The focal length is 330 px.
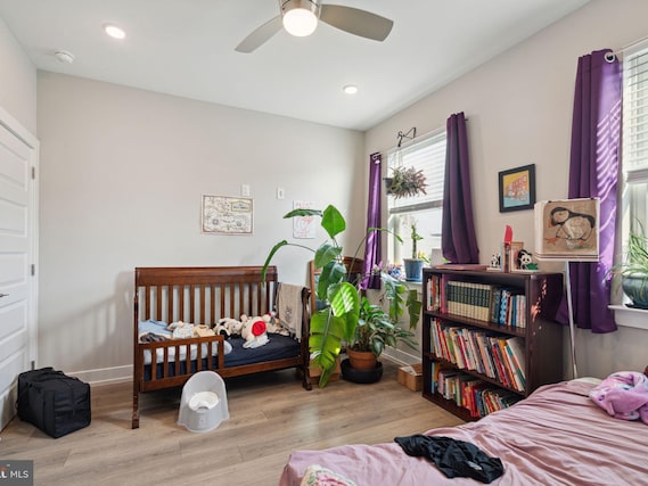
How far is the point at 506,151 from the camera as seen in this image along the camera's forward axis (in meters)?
2.47

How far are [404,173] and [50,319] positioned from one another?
3383mm

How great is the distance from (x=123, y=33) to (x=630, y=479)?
11.2 ft

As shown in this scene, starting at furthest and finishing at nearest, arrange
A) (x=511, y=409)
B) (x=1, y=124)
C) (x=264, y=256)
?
(x=264, y=256) → (x=1, y=124) → (x=511, y=409)

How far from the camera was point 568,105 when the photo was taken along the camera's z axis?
209cm

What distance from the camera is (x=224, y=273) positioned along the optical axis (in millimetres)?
3242

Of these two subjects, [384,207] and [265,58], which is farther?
[384,207]

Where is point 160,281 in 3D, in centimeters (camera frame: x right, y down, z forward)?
(-150, 35, 299)

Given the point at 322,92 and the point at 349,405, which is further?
the point at 322,92

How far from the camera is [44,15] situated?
208 cm

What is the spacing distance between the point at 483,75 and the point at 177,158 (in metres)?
2.80

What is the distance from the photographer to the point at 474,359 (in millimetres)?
2295

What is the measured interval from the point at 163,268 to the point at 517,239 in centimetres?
299

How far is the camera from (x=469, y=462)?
1.13 metres

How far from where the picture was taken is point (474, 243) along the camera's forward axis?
8.72 ft

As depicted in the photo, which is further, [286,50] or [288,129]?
[288,129]

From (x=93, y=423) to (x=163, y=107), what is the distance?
8.84 feet

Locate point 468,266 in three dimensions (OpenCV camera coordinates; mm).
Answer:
(1051, 174, 2420)

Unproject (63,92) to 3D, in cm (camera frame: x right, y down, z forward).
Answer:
(-223, -128, 278)

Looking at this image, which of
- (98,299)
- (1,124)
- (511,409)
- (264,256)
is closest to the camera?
(511,409)

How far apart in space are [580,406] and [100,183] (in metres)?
3.67

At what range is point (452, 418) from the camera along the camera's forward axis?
2.38 m

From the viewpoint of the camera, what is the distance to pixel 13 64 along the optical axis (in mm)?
2269
